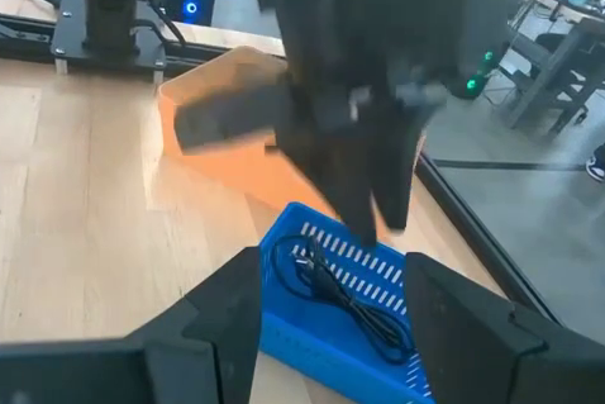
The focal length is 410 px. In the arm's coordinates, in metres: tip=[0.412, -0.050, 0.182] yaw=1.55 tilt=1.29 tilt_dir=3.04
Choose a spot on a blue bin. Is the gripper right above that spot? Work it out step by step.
Blue bin: at (330, 352)
Spot straight below the gripper: below the picture
Offset right in the picture ~ 0.044 m
Offset up in the picture ~ 0.071 m
Picture right, in the arm's axes = (cos(yaw), sin(yaw)) = (cos(1.55), sin(1.55)) = (0.021, 1.000)
Picture up, in the arm's axes = (-sin(yaw), cos(yaw)) = (-1.000, 0.021)
Move = offset right * picture right + offset up * picture up = 0.044 * (0.021, 1.000) + 0.071 * (-1.000, 0.021) = (-0.070, 0.045) m
Target = tip + move = (0.412, -0.050) + (-0.070, 0.045) = (0.342, -0.005) m
Distance to move = sqrt((-0.070)**2 + 0.045**2) = 0.083 m
Lined up (within 0.02 m)? 0.083 >= 0.02, so no
